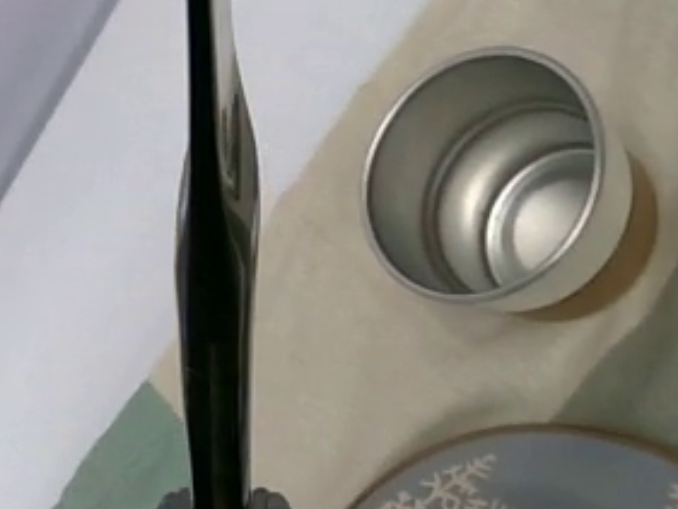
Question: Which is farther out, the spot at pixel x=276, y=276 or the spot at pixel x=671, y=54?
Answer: spot at pixel x=276, y=276

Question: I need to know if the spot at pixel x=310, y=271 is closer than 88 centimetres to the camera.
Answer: yes

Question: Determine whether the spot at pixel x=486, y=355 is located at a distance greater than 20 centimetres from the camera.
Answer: yes

